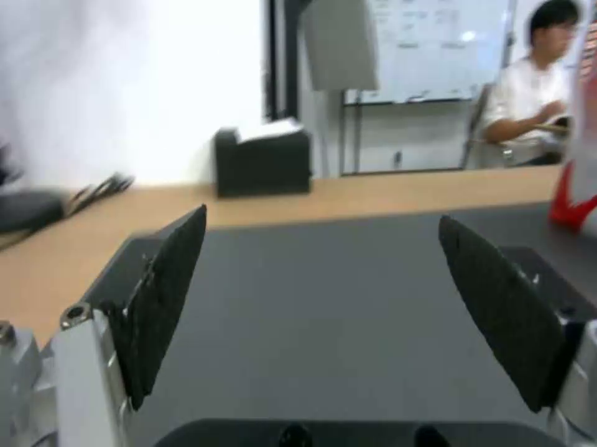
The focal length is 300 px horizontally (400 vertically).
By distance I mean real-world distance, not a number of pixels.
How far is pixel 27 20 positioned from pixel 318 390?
79.1cm

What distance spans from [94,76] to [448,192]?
2.598 feet

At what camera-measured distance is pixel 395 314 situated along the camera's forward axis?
304mm

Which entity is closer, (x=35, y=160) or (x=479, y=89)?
(x=35, y=160)

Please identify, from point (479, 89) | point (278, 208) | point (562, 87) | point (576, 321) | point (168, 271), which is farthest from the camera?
point (479, 89)

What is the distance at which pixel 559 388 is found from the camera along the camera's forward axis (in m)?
0.08

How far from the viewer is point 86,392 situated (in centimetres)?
6.0

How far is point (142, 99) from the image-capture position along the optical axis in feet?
2.20

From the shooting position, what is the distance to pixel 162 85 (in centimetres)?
67.1

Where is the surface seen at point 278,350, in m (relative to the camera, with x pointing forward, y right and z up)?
(0.261, -0.018, -0.083)

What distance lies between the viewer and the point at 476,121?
2.07 meters

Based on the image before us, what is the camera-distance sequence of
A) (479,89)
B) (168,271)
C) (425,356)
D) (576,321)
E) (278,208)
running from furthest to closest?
(479,89) → (278,208) → (425,356) → (168,271) → (576,321)

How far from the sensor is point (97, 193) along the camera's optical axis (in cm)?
61.6

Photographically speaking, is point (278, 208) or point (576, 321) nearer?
point (576, 321)

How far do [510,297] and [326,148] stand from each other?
296.1 cm

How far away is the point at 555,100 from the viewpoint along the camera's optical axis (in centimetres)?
184.0

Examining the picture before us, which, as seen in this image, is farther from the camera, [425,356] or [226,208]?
[226,208]

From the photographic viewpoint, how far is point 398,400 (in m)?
0.22

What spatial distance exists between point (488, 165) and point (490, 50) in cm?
154.2

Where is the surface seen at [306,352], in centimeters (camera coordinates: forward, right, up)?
(26.1, 0.7, -8.4)

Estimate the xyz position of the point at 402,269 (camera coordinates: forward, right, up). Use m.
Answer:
(0.377, 0.129, -0.043)

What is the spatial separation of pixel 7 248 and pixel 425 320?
568mm

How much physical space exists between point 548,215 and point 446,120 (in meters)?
2.93
